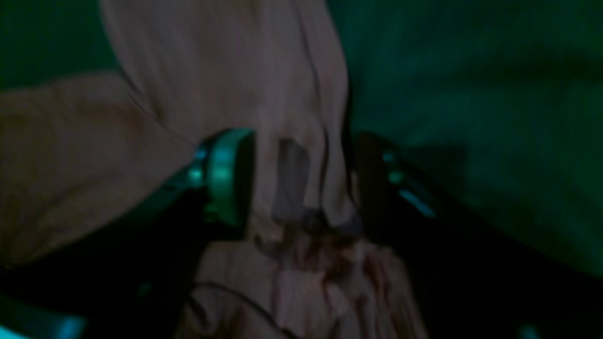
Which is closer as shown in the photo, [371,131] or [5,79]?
[371,131]

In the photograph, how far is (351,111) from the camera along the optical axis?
0.141 m

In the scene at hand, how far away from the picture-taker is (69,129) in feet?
0.745

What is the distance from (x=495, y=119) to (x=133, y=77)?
0.237 metres

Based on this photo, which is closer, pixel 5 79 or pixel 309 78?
pixel 309 78

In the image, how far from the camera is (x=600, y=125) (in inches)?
4.67

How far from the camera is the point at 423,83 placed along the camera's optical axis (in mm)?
138

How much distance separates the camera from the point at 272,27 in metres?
0.144

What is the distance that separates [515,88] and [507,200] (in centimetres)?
5.8

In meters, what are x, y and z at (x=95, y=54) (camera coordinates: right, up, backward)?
(-0.163, 0.091, -0.202)

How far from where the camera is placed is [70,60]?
211mm

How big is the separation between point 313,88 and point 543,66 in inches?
4.33

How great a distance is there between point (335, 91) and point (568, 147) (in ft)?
0.386

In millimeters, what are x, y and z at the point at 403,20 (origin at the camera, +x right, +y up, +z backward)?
(53, 78, -134)

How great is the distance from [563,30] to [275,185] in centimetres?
16.0

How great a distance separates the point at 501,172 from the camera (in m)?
0.135

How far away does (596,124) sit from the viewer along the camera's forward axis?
0.391 ft

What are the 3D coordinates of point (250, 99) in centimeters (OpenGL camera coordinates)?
(-3.0, 4.2, -15.4)

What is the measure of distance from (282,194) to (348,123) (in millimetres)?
58

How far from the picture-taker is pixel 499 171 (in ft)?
0.443
